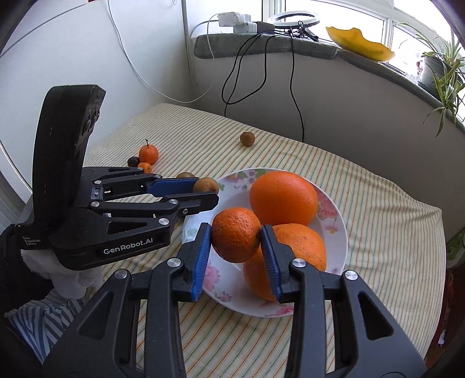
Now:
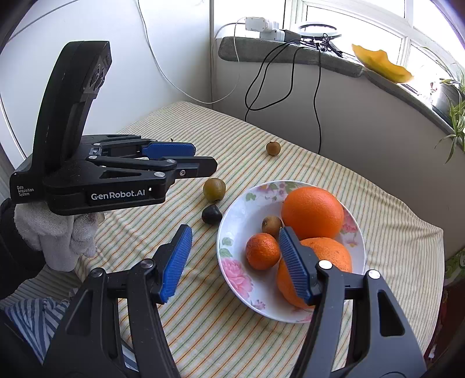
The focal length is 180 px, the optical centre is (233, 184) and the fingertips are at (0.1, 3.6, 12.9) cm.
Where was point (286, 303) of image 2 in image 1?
[255, 296]
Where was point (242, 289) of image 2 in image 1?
[208, 280]
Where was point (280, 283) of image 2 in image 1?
[248, 276]
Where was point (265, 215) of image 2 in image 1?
[234, 205]
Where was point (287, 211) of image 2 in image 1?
[253, 198]
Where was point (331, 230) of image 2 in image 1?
[301, 215]
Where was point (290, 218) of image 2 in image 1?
[256, 206]
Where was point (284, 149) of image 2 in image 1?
[259, 138]
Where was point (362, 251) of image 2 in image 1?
[343, 237]
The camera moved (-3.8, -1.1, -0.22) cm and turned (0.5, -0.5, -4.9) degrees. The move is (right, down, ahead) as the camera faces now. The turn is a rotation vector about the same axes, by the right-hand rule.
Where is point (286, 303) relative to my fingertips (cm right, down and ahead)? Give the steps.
In image 1: (255, 296)
Lens distortion: too large to triangulate
Depth: about 13.6 cm
Right of the camera: about 5.0 cm
Down from the camera: about 11.3 cm
Offset = (right, down, depth) - fingertips = (5.0, 11.3, 13.6) - (0.1, 3.6, 12.9) = (4.9, 7.7, 0.7) cm
Between the fingers? no
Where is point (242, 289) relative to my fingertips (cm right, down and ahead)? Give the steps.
In image 1: (208, 280)
Lens distortion: too large to triangulate
Depth: about 14.4 cm
Right of the camera: about 0.8 cm
Down from the camera: about 9.6 cm
Offset = (right, down, depth) - fingertips = (0.8, 9.6, 14.4) - (0.1, 3.6, 12.9) = (0.7, 6.0, 1.5) cm
Between the fingers? no
